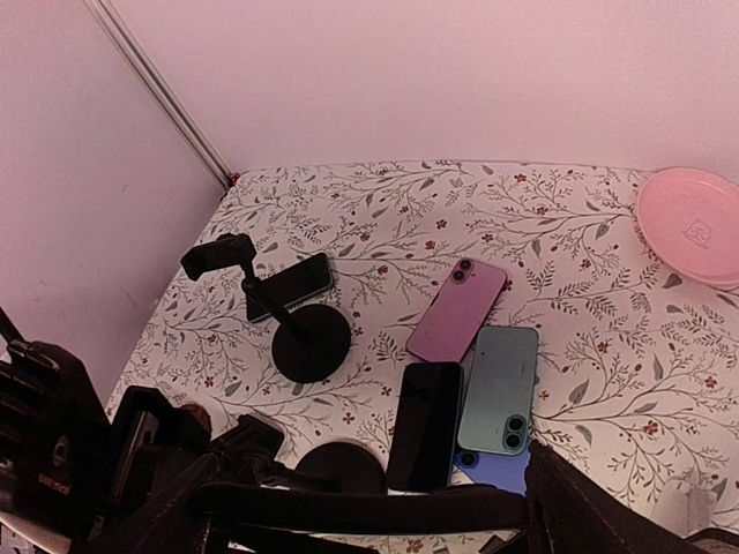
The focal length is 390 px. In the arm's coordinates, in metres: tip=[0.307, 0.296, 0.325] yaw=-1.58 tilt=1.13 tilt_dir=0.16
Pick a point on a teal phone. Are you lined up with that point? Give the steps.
Teal phone: pixel (497, 412)
Spot straight below the gripper: (483, 511)
Offset right in the image ≈ 0.026 m
Offset up in the image ≈ 0.098 m
Image right, in the arm's axes = (cos(yaw), sin(yaw)) = (cos(-1.58), sin(-1.58)) = (-0.009, -1.000)
Image up, in the arm's axes = (-sin(yaw), cos(yaw)) = (1.000, -0.009)
Move = offset right × image right + offset up × image up = 0.026 × (-0.009, -1.000) + 0.098 × (1.000, -0.009) = (0.098, -0.027) m
Target = tip + move = (0.307, 0.296) + (0.098, -0.027) = (0.405, 0.269) m
Distance to move = √(0.098² + (-0.027)²) = 0.102 m
Lined up (within 0.02 m)? 0.102 ≥ 0.02, so no
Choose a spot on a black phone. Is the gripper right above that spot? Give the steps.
Black phone: pixel (424, 435)
Spot straight below the gripper: (483, 511)
Offset right in the image ≈ -0.052 m
Offset up in the image ≈ 0.087 m
Image right, in the arm's axes = (cos(yaw), sin(yaw)) = (cos(-1.58), sin(-1.58)) = (-0.009, -1.000)
Image up, in the arm's axes = (-sin(yaw), cos(yaw)) = (1.000, -0.009)
Move = offset right × image right + offset up × image up = -0.052 × (-0.009, -1.000) + 0.087 × (1.000, -0.009) = (0.087, 0.051) m
Target = tip + move = (0.307, 0.296) + (0.087, 0.051) = (0.394, 0.347) m
Distance to move = √(0.087² + 0.051²) = 0.101 m
Lined up (within 0.02 m)? 0.101 ≥ 0.02, so no
